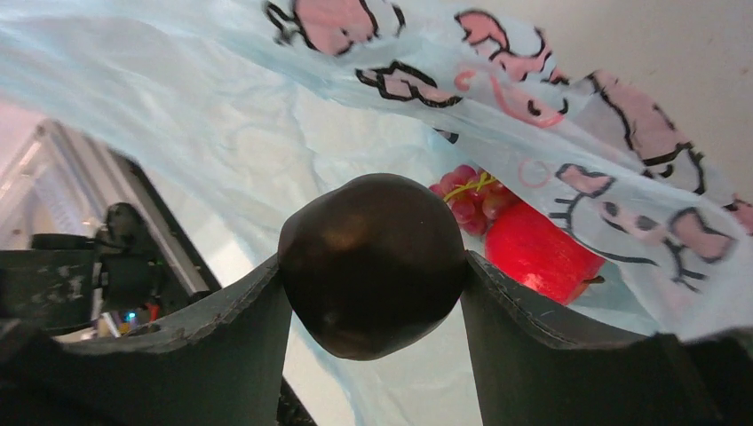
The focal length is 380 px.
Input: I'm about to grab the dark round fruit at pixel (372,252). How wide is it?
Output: Approximately 0.058 meters.
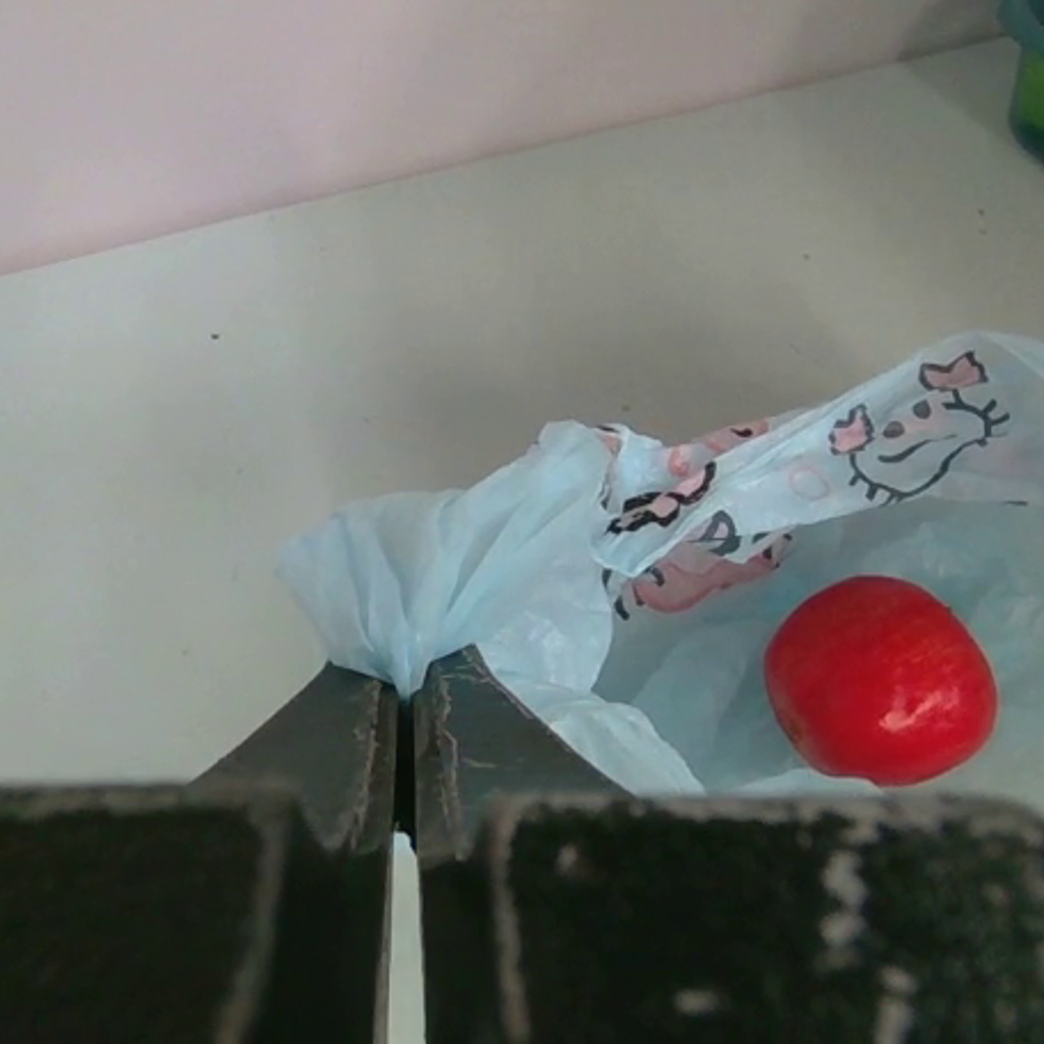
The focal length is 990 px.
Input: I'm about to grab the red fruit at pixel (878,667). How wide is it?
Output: Approximately 0.073 meters.
